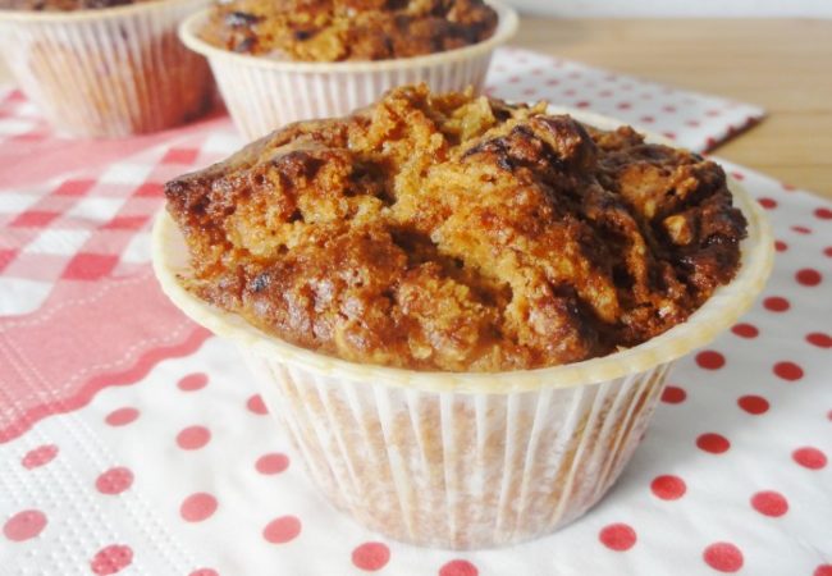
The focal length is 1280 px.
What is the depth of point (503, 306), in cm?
14.9
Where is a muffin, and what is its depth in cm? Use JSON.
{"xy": [461, 301], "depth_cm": 14.7}
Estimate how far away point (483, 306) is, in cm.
14.7
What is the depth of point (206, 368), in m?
0.204
